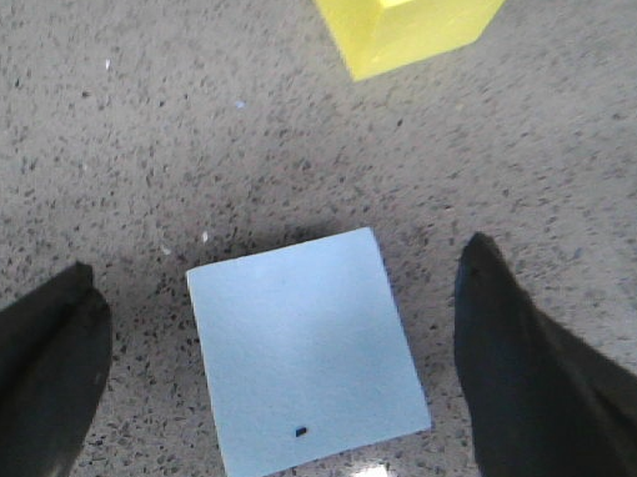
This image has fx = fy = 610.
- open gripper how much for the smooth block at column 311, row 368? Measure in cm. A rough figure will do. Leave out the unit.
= 6
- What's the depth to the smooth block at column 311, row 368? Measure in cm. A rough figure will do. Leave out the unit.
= 17
